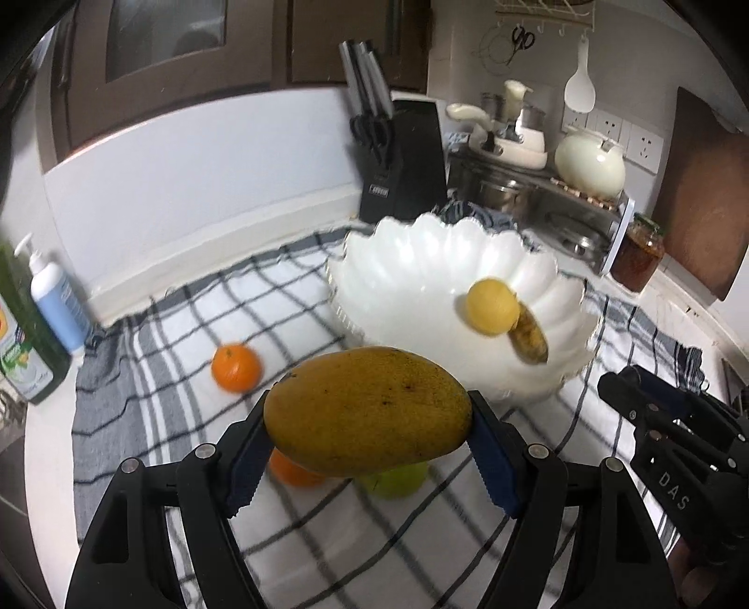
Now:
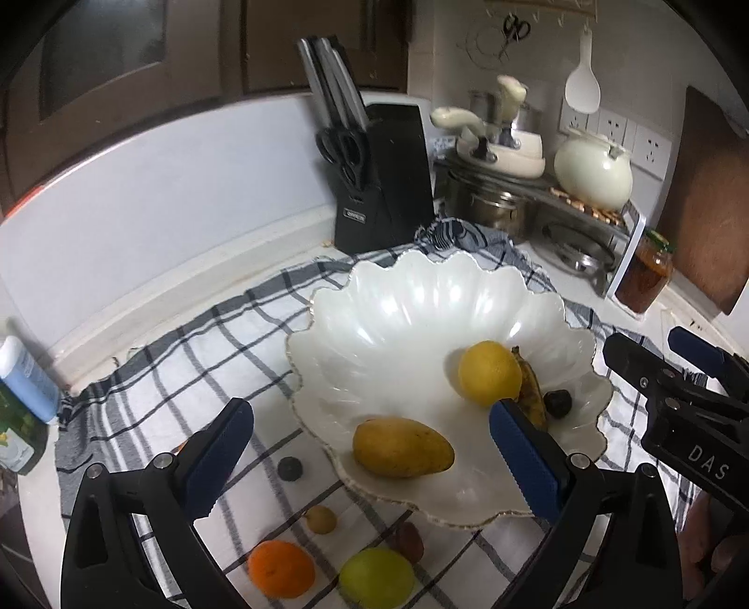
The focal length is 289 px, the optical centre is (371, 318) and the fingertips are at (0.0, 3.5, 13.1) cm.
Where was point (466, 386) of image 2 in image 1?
[472, 311]
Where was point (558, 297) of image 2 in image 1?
[554, 259]
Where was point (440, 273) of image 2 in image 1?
[452, 231]
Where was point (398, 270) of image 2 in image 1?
[416, 227]
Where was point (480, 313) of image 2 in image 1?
[485, 265]
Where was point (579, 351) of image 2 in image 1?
[570, 296]
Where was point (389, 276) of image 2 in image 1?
[408, 231]
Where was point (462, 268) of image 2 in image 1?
[471, 228]
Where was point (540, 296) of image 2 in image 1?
[538, 255]
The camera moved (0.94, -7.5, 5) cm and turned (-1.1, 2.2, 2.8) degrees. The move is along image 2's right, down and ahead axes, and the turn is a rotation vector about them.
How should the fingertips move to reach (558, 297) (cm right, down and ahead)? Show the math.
In image 1: (554, 259)
Lens distortion: too large to triangulate
Depth: about 26.9 cm
Right of the camera: about 20.6 cm
Down from the camera: about -2.3 cm
From the fingertips = (right, down, depth) - fingertips = (20.6, -2.3, 26.9) - (0.0, 3.5, 13.1) = (20.6, -5.8, 13.8) cm
If I closed now, would that point be between the fingertips? no
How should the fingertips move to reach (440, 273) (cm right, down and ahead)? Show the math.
In image 1: (452, 231)
Lens distortion: too large to triangulate
Depth: about 32.5 cm
Right of the camera: about 8.0 cm
Down from the camera: about -5.2 cm
From the fingertips = (right, down, depth) - fingertips = (8.0, -5.2, 32.5) - (0.0, 3.5, 13.1) = (8.0, -8.7, 19.4) cm
If I closed now, would that point be between the fingertips? no
